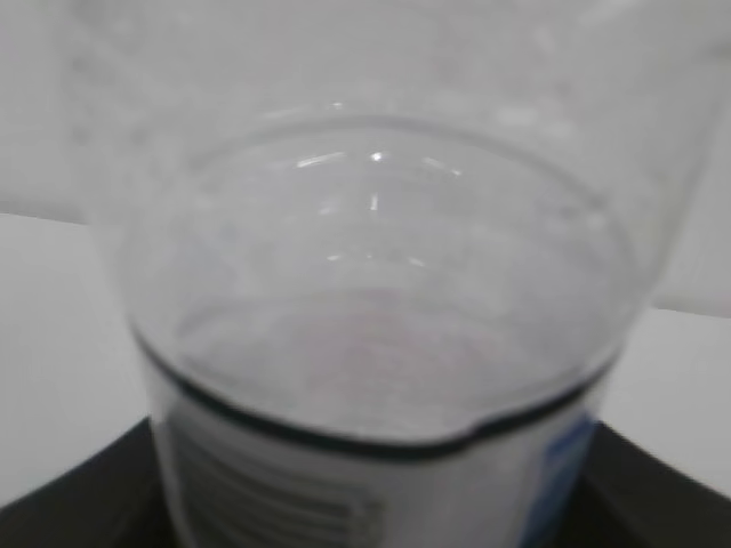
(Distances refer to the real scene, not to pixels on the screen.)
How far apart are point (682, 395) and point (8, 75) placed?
484 mm

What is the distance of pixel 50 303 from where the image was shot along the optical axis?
35.5 cm

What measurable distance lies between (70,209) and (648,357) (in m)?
0.432

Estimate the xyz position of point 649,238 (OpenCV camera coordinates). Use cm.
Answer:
(19.6, -1.1, 39.4)

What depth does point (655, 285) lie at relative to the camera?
1.320 feet

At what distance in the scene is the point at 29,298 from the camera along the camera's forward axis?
1.167ft

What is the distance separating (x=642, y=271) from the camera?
39.8 centimetres

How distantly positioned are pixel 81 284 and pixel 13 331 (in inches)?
2.11

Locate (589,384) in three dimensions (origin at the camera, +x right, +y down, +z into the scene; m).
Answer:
(0.131, 0.077, 0.333)

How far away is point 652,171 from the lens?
0.376m

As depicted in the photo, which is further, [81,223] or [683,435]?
[81,223]

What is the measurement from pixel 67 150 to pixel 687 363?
44.7cm

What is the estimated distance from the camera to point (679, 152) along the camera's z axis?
366mm

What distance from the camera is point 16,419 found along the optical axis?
0.910 feet

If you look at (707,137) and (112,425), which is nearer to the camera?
(112,425)

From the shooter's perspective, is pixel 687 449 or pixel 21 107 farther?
pixel 21 107

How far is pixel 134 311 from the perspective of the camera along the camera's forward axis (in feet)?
1.140
